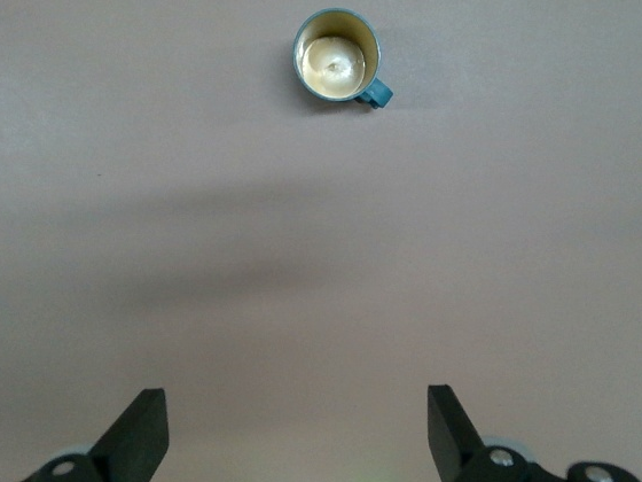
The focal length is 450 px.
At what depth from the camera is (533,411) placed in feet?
2.006

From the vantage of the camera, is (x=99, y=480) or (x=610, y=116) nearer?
(x=99, y=480)

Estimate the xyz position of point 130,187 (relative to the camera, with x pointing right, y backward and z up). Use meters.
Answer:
(-0.230, -0.535, 0.064)

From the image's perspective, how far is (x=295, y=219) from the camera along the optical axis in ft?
1.784

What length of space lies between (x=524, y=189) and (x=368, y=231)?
0.196 meters

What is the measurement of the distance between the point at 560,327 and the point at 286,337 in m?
0.361

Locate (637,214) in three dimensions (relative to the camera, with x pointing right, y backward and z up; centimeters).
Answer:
(39.3, -53.8, 3.3)

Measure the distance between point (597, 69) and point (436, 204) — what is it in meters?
0.238

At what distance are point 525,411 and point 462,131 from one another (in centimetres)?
39.6

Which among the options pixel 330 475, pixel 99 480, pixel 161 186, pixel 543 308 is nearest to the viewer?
pixel 99 480

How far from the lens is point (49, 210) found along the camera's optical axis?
543 millimetres

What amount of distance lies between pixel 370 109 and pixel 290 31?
0.124m

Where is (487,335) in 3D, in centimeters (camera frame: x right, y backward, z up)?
(22.0, -58.2, -12.5)

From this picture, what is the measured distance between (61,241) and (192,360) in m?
0.223

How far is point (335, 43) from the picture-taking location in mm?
490

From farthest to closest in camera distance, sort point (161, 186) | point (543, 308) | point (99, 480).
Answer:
point (543, 308), point (161, 186), point (99, 480)

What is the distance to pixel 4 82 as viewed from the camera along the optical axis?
0.504 meters

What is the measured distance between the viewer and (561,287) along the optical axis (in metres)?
0.564

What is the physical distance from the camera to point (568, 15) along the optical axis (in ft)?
1.576

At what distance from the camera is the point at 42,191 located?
53.7 cm

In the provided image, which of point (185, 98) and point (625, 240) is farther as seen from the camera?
point (625, 240)

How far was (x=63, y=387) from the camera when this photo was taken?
23.85 inches

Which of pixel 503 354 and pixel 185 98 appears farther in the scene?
pixel 503 354
